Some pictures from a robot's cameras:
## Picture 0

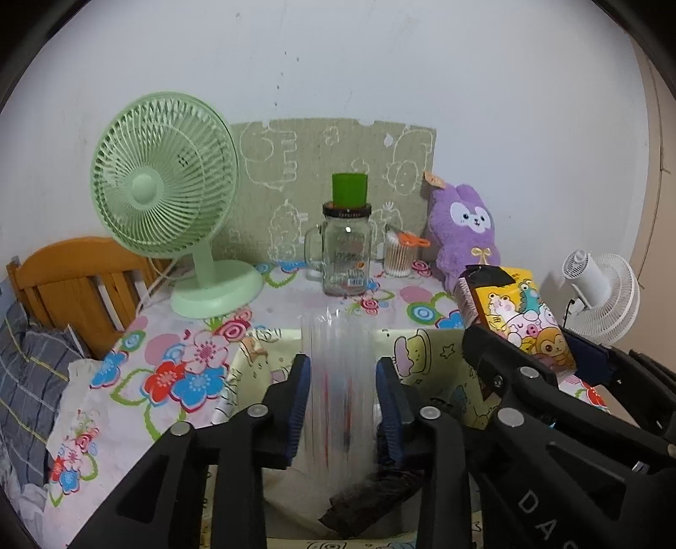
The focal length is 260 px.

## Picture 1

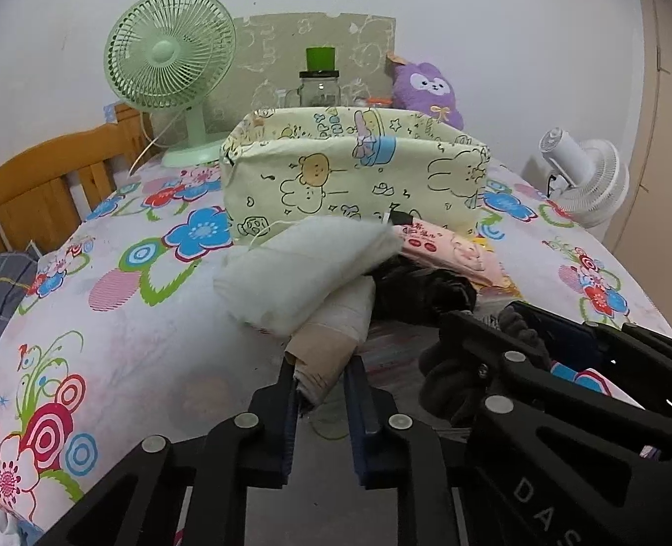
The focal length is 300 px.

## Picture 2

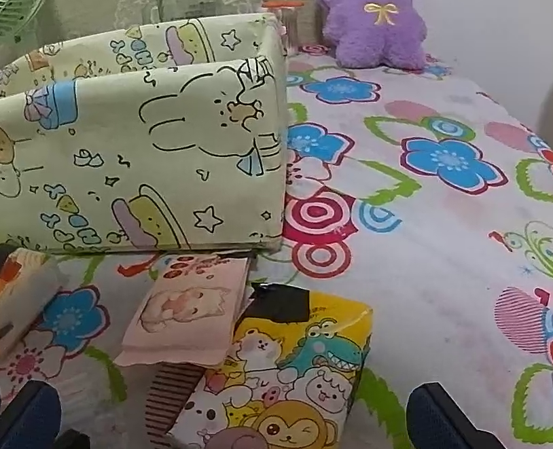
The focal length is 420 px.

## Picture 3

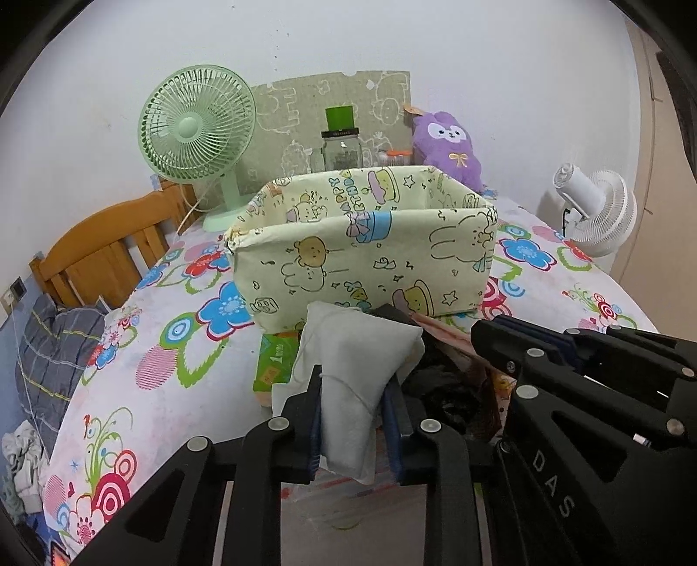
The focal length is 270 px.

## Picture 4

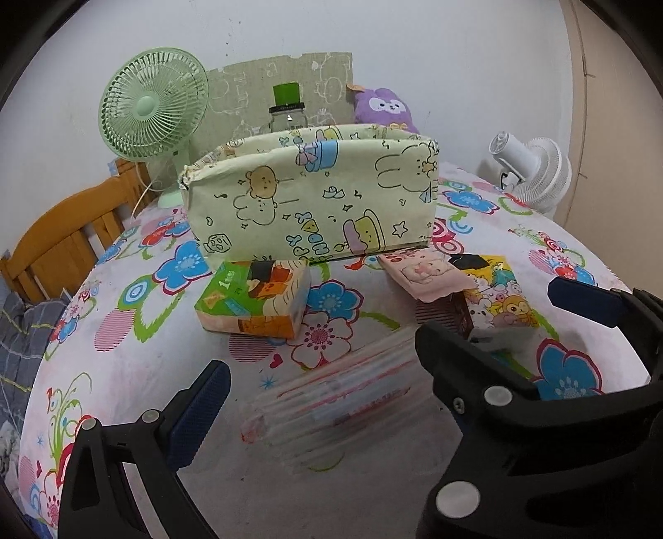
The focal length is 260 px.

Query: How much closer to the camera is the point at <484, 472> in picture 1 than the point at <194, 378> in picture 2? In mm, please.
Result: 99 millimetres
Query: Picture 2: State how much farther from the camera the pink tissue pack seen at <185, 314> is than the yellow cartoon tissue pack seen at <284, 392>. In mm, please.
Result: 27 millimetres
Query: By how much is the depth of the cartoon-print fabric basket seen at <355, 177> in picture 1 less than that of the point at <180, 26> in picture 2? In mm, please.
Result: 81 millimetres
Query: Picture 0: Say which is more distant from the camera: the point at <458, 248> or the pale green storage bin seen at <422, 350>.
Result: the point at <458, 248>
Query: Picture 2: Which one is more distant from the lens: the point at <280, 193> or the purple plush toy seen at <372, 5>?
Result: the purple plush toy seen at <372, 5>
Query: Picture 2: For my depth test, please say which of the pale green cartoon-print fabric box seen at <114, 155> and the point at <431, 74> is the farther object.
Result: the point at <431, 74>
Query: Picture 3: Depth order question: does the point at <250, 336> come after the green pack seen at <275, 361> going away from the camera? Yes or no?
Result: yes
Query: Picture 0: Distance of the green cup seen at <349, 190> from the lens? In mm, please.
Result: 337 millimetres
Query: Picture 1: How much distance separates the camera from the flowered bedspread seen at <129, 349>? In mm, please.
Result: 165 millimetres
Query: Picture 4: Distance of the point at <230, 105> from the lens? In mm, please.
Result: 452 millimetres
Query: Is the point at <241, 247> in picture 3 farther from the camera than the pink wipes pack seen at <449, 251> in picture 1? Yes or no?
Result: no
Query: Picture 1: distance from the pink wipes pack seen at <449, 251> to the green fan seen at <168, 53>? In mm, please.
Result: 443 millimetres
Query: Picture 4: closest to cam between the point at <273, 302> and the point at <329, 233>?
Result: the point at <273, 302>
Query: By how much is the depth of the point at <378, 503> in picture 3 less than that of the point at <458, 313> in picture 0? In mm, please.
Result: 260 millimetres
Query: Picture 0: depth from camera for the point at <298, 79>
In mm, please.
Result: 336 millimetres
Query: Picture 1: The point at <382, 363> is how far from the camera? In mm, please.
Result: 160 millimetres
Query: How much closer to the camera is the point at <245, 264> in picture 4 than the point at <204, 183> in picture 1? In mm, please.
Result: 204 millimetres
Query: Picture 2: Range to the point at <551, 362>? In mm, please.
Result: 147 millimetres
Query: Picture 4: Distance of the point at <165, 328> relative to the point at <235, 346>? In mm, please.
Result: 71 millimetres
